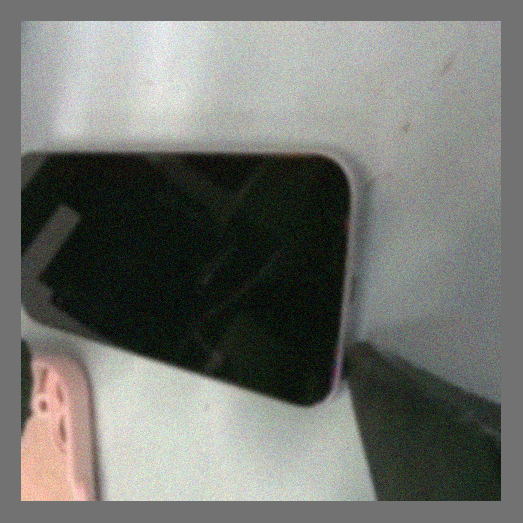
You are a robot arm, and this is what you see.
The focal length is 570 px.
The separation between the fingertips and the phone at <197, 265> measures 3.6 centimetres.
